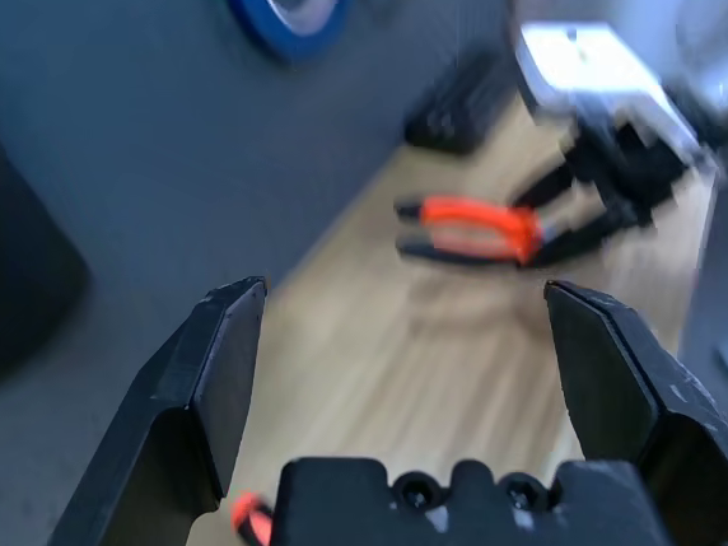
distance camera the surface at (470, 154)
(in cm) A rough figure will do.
49 centimetres

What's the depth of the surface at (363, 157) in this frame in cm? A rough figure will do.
46 centimetres

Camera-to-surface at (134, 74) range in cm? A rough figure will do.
25 centimetres

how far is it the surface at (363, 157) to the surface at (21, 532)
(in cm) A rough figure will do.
36 centimetres

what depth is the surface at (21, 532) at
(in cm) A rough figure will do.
27 centimetres

